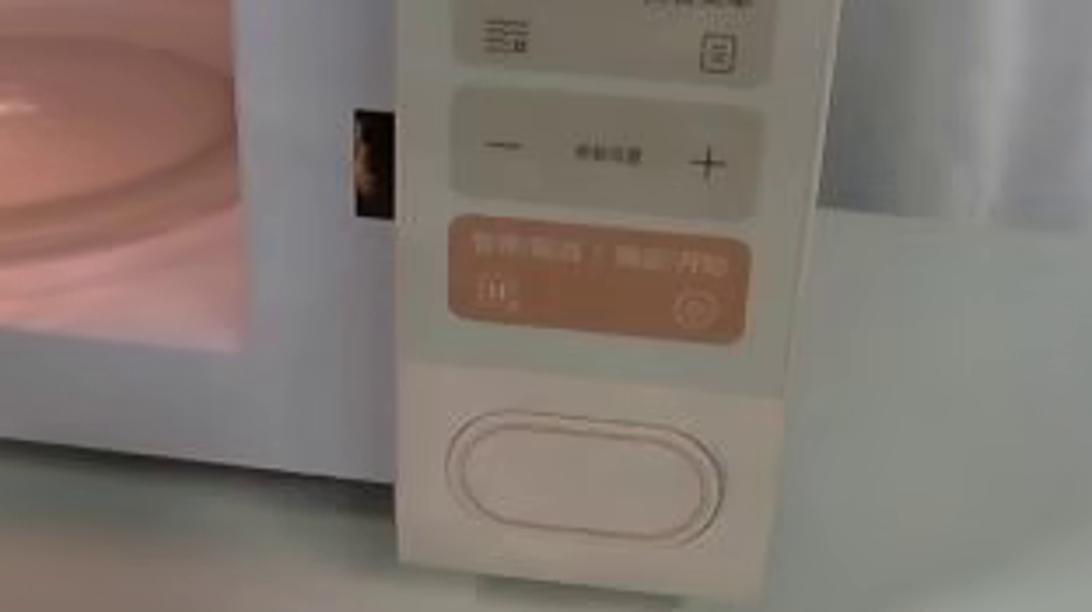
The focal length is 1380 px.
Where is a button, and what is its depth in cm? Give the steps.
Position in the image: (579, 477)
Endpoints: (448, 463), (720, 490)
Size in pixels = √((720 − 448)² + (490 − 463)²) = 273 px
Real size ≈ 5.7 cm
Depth = focal length × real size / size in pixels = 1380 × 5.7 / 273 = 28.8 cm
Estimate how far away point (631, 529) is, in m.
0.293
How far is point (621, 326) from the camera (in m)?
0.274
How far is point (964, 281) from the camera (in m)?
0.487
